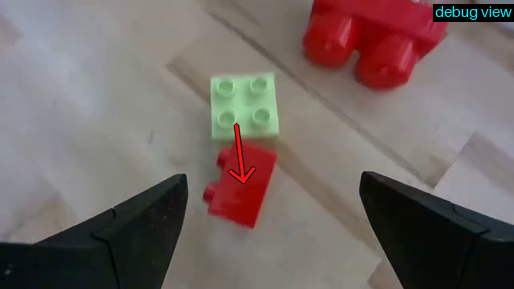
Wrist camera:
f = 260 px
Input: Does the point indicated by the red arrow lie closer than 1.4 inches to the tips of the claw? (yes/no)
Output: yes
